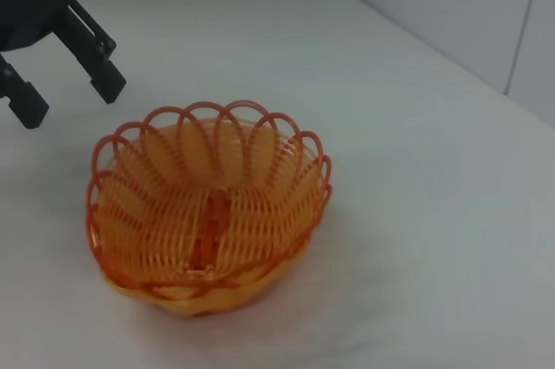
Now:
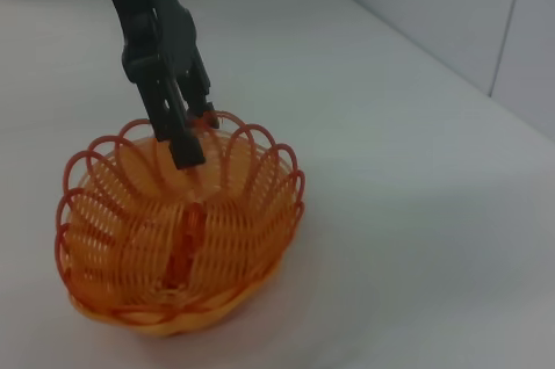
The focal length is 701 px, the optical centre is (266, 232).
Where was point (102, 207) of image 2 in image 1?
[127, 191]
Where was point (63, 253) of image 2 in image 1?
[93, 232]
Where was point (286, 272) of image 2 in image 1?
[309, 258]
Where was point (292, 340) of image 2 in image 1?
[318, 323]
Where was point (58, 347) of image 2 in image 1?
[85, 328]
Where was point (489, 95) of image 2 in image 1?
[505, 94]
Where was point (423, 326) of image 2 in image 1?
[449, 311]
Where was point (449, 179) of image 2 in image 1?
[468, 171]
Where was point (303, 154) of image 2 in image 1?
[321, 147]
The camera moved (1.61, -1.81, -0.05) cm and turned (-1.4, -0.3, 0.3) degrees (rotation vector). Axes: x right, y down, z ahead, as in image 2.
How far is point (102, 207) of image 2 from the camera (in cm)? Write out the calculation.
In image 1: (127, 191)
Lens distortion: small
With the camera's turn undone = (127, 191) rotated by (1.4, 0.3, -0.3) degrees = (130, 175)
Shift in y = 175 - 207 = -32 px
Pixels from centre = 175 - 232 = -57 px
Depth = (focal length × move down - pixels from centre × move ahead) / shift = (701 × (-1.81) - (-57) × (-0.05)) / (-32) = (-1268.81 - 2.85) / (-32) = -1271.66 / (-32) = 39.7 cm
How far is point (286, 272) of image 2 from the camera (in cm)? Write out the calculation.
In image 1: (309, 258)
Lens distortion: small
With the camera's turn undone = (309, 258) rotated by (1.4, 0.3, -0.3) degrees = (313, 241)
Shift in y = 241 - 272 = -31 px
Pixels from centre = 241 - 232 = 9 px
Depth = (focal length × move down - pixels from centre × move ahead) / shift = (701 × (-1.81) - 9 × (-0.05)) / (-31) = (-1268.81 - (-0.45)) / (-31) = -1268.36 / (-31) = 40.9 cm
